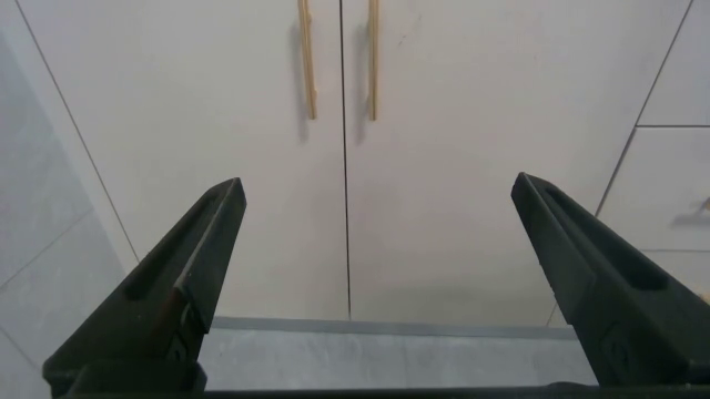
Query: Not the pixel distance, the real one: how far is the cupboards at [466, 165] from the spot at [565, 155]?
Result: ~14.2 centimetres
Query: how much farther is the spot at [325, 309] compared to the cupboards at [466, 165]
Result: ~20.0 centimetres
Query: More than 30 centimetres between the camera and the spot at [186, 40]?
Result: yes
